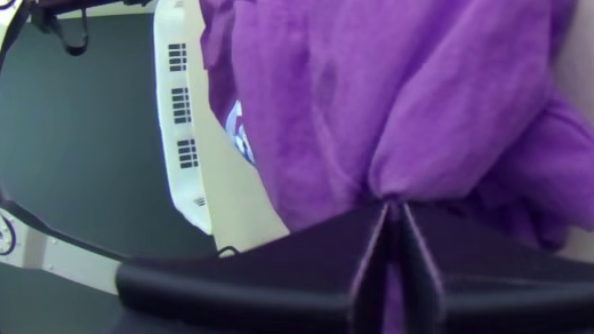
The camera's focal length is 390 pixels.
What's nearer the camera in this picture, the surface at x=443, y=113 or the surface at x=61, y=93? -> The surface at x=443, y=113
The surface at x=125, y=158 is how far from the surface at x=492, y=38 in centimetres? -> About 159.9 centimetres
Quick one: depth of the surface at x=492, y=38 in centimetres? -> About 10.4 centimetres
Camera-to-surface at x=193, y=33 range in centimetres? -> About 64.0 centimetres
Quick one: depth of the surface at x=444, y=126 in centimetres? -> About 10.5 centimetres
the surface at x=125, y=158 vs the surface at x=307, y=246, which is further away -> The surface at x=125, y=158
